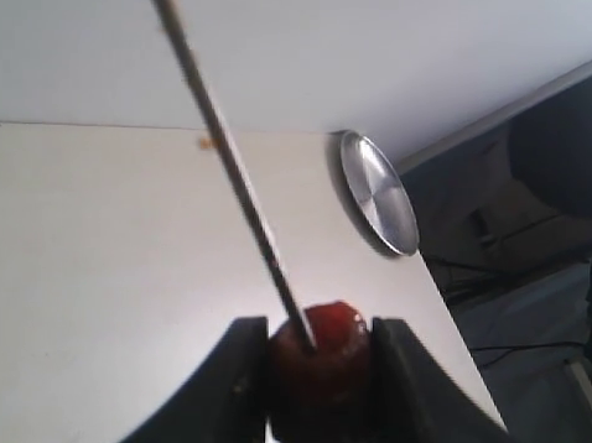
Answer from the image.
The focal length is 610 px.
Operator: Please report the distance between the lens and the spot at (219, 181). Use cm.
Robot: 57.8 cm
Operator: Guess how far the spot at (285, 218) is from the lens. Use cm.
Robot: 64.6 cm
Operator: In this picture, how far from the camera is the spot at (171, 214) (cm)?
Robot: 50.0 cm
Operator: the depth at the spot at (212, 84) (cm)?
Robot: 49.9 cm
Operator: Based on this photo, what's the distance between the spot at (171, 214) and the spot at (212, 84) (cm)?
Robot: 11.1 cm
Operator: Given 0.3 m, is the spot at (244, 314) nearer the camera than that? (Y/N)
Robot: N
